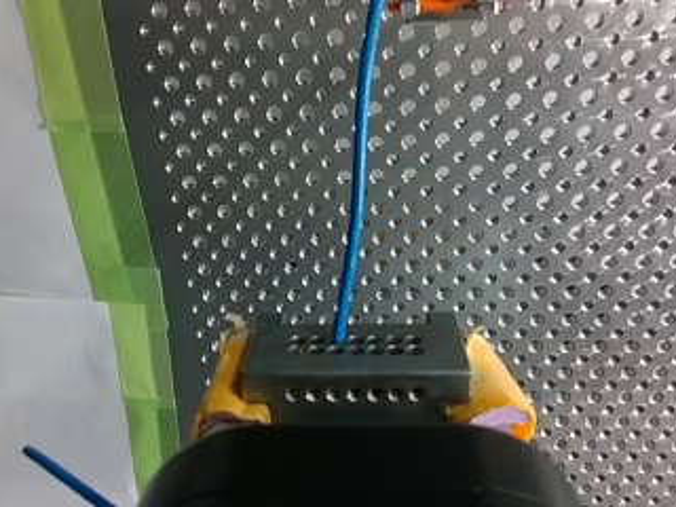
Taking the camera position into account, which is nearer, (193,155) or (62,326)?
(193,155)

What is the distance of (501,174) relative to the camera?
0.380 meters

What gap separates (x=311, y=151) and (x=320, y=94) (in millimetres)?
34

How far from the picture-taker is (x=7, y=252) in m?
0.445

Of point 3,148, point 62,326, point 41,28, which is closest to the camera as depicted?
point 41,28

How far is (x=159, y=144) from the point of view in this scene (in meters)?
0.400

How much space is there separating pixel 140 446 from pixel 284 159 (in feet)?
0.867

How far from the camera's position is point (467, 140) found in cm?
37.5

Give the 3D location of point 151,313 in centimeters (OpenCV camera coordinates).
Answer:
(-13.2, 4.3, 44.9)

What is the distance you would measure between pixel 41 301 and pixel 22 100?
14.2cm

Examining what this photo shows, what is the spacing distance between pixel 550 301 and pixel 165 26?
288 mm

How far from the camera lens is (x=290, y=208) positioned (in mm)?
410

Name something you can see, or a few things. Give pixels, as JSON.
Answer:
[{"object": "blue cable", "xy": [355, 180]}, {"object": "dark grey connector", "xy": [358, 366]}]

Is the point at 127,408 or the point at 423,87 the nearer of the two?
the point at 423,87

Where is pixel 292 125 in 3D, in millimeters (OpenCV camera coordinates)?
(-27, -77, 386)

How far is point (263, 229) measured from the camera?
16.27 inches

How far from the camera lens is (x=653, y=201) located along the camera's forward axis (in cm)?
37.9

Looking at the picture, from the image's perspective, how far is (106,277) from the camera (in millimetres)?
442
